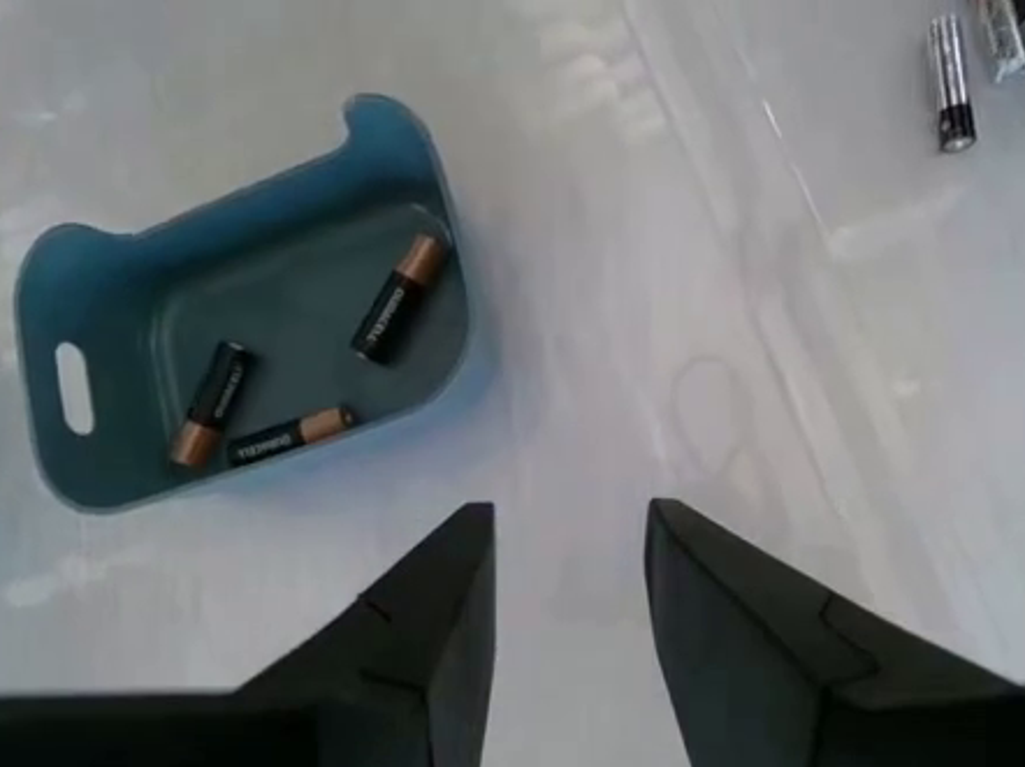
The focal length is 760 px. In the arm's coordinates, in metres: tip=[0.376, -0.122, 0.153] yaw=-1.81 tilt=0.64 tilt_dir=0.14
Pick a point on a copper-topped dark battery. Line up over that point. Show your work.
Copper-topped dark battery: at (418, 269)
Where the gripper would land: (651, 571)
Error right in the picture ≈ -0.075 m
Error up in the picture ≈ 0.105 m
Picture right, in the arm's axes = (cos(yaw), sin(yaw)) = (cos(-1.81), sin(-1.81)) = (-0.237, -0.972)
Picture up, in the arm's axes = (-sin(yaw), cos(yaw)) = (0.972, -0.237)
Move = error right * picture right + error up * picture up = -0.075 * (-0.237, -0.972) + 0.105 * (0.972, -0.237) = (0.120, 0.048) m
New position = tip + move = (0.376, -0.122) + (0.120, 0.048) = (0.496, -0.074) m
Length of the move = sqrt(0.120^2 + 0.048^2) = 0.129 m
Already lined up (within 0.02 m)? 0.129 >= 0.02, so no
